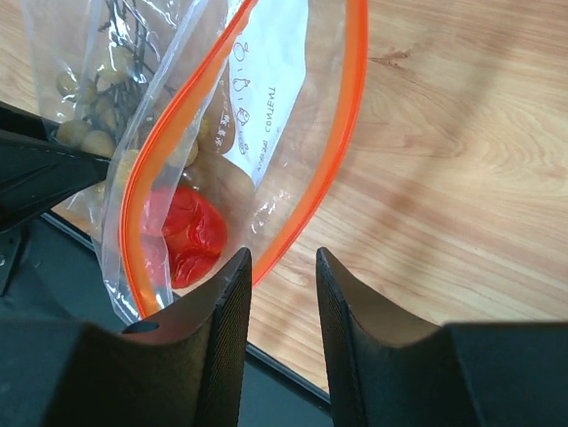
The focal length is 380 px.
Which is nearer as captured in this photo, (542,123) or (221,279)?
(221,279)

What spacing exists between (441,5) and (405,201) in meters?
0.117

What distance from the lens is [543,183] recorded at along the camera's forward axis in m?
0.193

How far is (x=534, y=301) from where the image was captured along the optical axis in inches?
7.59

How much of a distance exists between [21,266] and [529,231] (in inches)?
15.50

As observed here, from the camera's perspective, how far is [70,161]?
0.780ft

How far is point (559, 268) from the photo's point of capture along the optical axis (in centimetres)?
18.9

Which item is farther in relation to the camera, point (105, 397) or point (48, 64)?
point (48, 64)

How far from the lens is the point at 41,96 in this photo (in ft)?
1.108

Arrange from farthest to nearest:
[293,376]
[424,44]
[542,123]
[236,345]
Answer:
[293,376] > [424,44] > [542,123] > [236,345]

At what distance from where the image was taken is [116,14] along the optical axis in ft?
0.815

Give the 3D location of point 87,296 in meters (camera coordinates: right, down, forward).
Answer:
(-0.160, 0.068, 0.308)

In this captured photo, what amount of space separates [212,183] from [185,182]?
18 mm

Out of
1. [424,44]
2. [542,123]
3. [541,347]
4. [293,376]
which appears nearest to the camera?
[541,347]

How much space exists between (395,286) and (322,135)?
0.336 ft

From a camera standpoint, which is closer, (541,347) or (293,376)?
(541,347)

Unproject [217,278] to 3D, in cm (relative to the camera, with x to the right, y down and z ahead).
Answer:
(-2.0, 2.0, 11.4)

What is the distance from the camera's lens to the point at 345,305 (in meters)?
0.092

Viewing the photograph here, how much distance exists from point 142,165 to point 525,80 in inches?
7.95

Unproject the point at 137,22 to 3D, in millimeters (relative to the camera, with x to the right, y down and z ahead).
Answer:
(-96, -124, 244)

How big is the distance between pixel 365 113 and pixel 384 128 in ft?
0.050

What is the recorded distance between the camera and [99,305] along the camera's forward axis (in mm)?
302

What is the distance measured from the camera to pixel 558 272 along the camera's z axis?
0.621 ft
